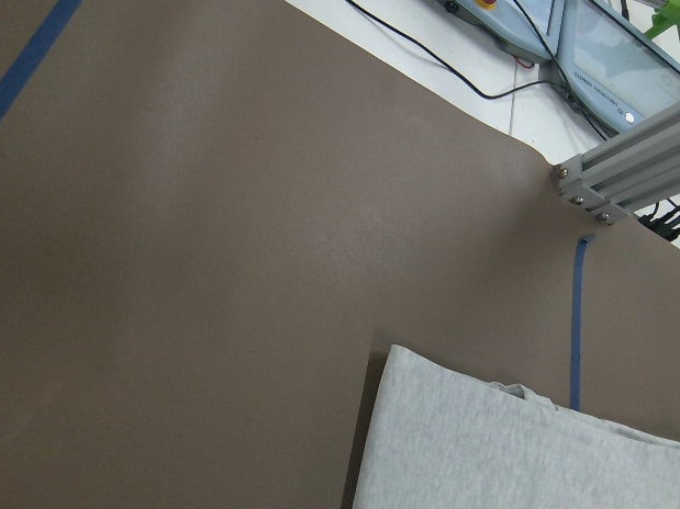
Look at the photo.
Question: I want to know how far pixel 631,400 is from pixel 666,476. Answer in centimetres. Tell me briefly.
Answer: Best guess: 6 centimetres.

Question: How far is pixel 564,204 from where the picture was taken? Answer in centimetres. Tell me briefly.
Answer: About 43 centimetres from the camera.

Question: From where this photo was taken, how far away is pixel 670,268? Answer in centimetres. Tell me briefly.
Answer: Somewhere near 48 centimetres.

